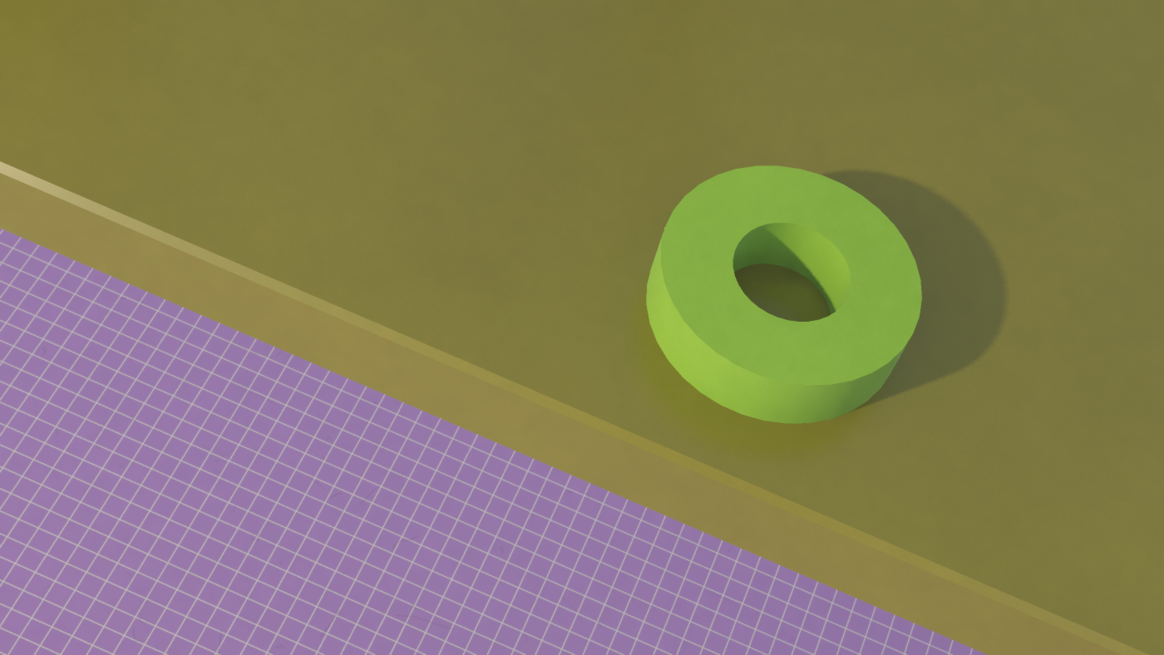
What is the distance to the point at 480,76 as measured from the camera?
1.803ft

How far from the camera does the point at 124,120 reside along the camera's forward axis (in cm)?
51.9

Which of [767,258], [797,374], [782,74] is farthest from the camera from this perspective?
[782,74]

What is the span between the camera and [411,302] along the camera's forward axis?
1.647 feet

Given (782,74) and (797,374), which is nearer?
(797,374)

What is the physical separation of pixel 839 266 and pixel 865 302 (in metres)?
0.015

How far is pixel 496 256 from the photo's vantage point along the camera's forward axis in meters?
0.515

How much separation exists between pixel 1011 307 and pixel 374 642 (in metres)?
0.922

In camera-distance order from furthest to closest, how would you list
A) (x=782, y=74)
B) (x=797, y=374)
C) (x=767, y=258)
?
(x=782, y=74), (x=767, y=258), (x=797, y=374)

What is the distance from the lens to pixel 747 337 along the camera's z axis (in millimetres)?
491

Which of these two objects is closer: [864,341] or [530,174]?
[864,341]

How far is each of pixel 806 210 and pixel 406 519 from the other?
0.965 meters

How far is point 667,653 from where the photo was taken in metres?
1.421

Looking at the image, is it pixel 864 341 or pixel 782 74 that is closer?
pixel 864 341

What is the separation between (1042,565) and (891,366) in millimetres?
64

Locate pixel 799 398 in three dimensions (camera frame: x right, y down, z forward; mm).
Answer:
(56, 18, 491)

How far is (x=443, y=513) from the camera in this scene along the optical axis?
57.25 inches

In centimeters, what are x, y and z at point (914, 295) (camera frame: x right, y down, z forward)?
(8.8, -0.8, 50.7)

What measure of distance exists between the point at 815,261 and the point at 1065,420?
3.13 inches

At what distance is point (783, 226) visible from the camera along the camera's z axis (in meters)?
0.515

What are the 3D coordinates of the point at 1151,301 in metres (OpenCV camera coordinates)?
(0.162, -0.007, 0.545)

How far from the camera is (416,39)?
55.3cm

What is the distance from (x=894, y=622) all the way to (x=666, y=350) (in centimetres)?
101.1
